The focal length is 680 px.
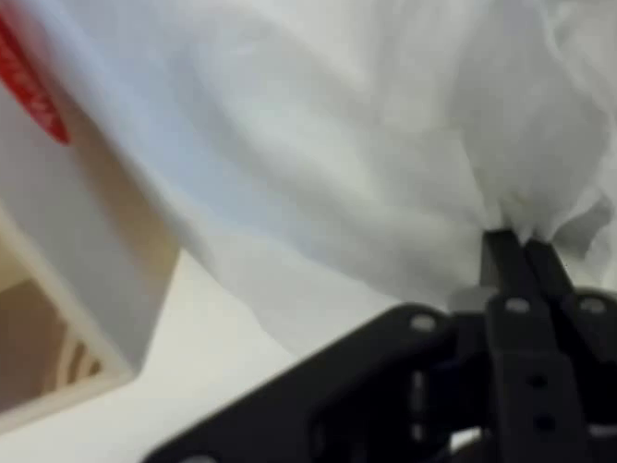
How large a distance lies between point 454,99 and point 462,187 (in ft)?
0.068

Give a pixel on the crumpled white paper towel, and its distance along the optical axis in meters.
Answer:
(311,79), 0.153 meters

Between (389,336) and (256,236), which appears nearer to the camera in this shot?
(389,336)

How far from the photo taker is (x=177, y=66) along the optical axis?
0.151 m

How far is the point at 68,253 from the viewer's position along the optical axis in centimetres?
12.3

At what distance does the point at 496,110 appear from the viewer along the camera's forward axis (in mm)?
151

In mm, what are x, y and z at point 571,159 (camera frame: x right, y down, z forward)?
(60, -17, 150)

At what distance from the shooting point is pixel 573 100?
14.8cm

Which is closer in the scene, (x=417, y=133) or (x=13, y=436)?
(x=417, y=133)

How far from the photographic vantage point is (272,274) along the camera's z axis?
166 mm

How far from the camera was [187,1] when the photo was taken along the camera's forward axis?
0.147 meters

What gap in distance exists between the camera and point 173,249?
0.166 metres

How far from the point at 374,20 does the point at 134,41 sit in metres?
0.052

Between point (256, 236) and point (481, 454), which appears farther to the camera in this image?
point (256, 236)

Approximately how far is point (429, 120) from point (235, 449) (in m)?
0.090

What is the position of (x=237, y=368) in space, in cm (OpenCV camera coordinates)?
(-2.1, 4.1, 21.2)

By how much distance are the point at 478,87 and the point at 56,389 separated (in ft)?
0.349

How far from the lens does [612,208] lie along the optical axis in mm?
151
